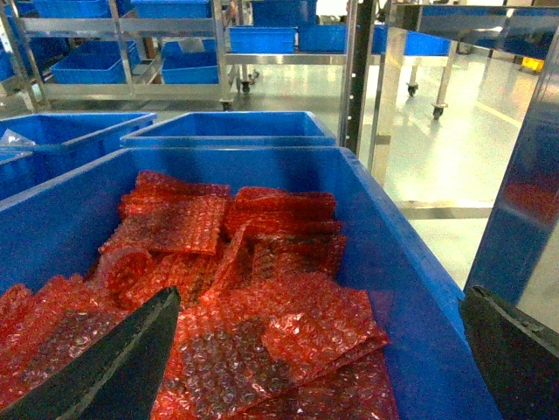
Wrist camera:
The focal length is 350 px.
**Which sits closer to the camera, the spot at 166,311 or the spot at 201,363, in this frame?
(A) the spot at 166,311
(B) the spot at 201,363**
A

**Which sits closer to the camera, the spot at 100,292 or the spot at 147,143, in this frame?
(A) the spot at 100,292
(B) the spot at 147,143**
A

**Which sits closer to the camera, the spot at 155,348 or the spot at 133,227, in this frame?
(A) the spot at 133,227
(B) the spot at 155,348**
B

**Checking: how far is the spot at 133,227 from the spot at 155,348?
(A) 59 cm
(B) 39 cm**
B

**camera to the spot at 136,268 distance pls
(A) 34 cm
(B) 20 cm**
A

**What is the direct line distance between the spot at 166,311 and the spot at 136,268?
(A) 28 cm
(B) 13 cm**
A

